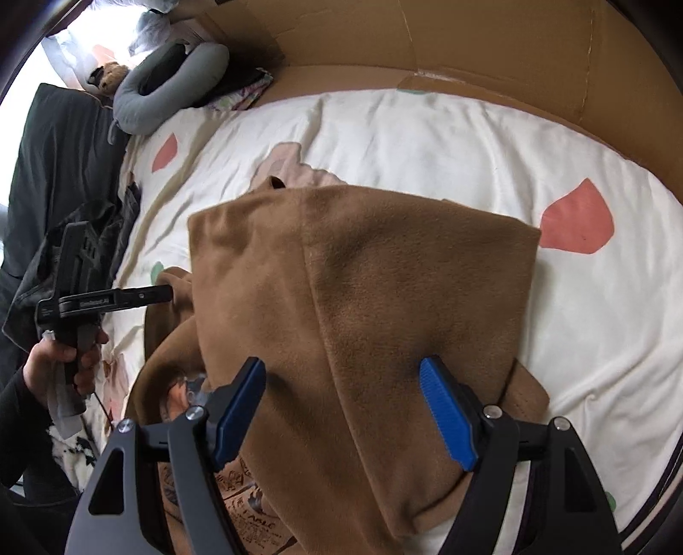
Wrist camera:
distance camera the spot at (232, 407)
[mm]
76 millimeters

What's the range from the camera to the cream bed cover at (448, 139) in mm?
183 millimeters

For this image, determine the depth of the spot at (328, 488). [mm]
116 millimeters

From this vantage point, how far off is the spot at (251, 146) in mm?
283 millimeters

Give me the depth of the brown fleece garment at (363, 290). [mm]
112 millimeters

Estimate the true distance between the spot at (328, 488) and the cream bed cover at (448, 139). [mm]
265 millimeters

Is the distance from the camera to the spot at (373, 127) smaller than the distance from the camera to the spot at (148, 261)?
yes

